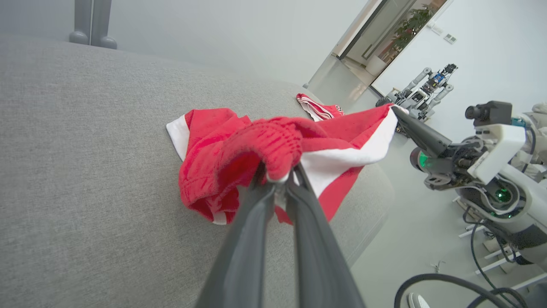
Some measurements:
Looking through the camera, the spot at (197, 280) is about 190 mm away.
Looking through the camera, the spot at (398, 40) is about 3593 mm away.
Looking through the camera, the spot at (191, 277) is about 189 mm away.
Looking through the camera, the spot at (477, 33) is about 2622 mm away.
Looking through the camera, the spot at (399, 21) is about 3553 mm away.
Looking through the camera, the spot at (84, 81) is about 259 mm away.
